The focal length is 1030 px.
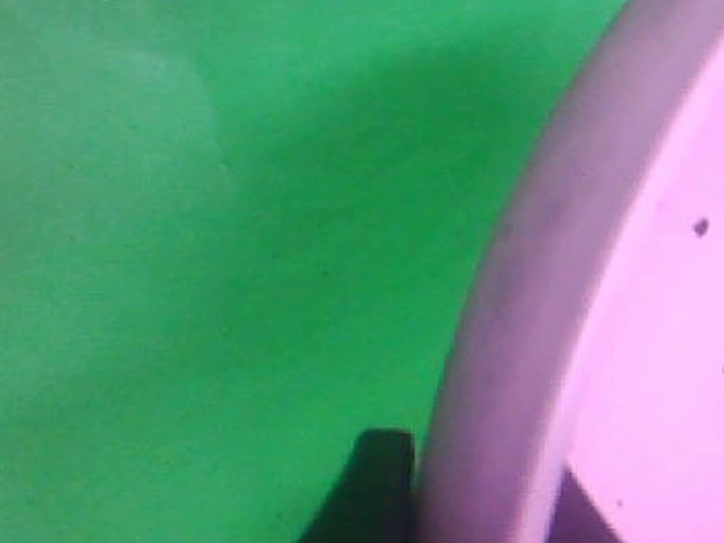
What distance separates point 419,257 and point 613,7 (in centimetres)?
10.6

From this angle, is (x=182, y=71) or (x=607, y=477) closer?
(x=607, y=477)

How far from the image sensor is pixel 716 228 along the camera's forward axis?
0.135 meters

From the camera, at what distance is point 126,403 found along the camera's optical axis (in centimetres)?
25.7

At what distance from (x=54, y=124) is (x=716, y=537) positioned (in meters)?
0.163

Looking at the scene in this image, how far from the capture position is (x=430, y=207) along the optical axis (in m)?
0.299

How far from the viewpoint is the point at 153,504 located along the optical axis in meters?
0.267

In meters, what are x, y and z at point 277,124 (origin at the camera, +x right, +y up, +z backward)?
(-0.021, 0.037, -0.265)

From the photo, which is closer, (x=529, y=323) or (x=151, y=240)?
(x=529, y=323)

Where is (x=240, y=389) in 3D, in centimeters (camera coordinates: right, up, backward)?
(-3.1, -3.1, -27.4)

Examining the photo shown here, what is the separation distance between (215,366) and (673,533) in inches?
5.97

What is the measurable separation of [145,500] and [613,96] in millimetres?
201

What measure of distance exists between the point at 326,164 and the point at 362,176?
0.040 ft

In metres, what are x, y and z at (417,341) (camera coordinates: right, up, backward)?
(0.017, -0.021, -0.306)

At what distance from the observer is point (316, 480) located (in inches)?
11.59

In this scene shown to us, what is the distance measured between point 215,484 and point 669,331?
169mm

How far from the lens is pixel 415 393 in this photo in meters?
0.308

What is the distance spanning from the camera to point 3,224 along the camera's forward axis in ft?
0.763

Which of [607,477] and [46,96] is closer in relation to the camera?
[607,477]

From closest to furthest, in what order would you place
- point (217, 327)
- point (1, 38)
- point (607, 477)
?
point (607, 477) < point (1, 38) < point (217, 327)

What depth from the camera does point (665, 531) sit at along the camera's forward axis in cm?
14.0

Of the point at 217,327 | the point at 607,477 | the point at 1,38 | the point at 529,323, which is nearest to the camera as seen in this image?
the point at 529,323

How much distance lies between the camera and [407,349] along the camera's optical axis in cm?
30.4
